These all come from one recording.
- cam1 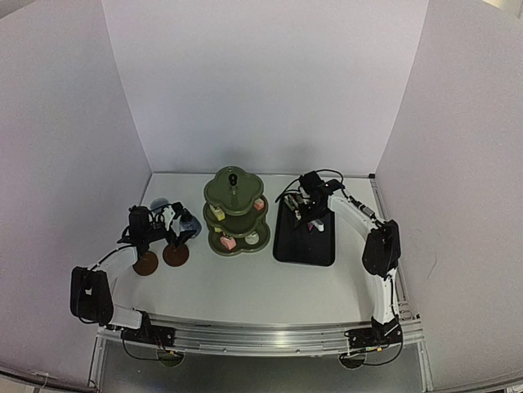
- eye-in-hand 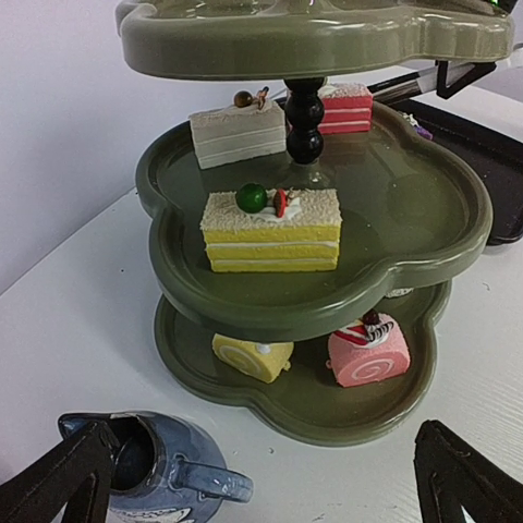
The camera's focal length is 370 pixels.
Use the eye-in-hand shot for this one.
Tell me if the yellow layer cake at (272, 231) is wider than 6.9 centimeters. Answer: nope
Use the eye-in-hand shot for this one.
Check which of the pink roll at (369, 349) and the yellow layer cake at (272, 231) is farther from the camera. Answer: the pink roll
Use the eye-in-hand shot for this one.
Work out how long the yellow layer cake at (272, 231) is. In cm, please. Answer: 6.5 centimeters
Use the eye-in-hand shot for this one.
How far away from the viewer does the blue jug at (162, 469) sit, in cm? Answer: 17.8 centimeters
